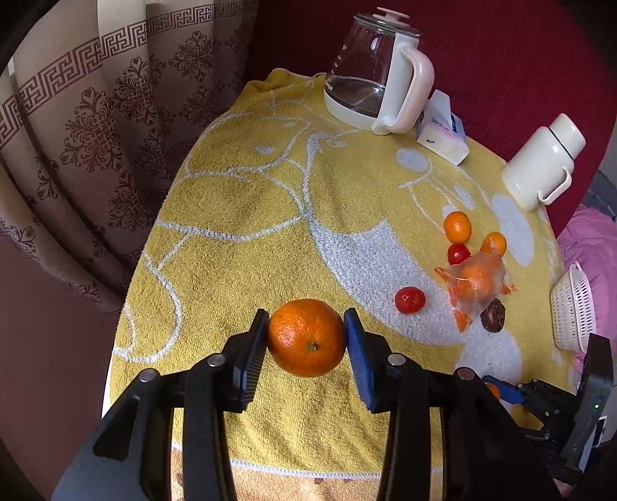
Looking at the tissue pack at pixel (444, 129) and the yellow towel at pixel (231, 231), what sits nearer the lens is the yellow towel.
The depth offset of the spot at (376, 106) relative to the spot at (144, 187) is -13.7 centimetres.
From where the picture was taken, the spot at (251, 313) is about 18.6 centimetres away.
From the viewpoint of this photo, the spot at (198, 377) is 6.4 centimetres away.
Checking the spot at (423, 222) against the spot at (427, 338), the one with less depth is the spot at (427, 338).
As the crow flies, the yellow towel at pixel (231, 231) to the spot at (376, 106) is 28.1 centimetres.
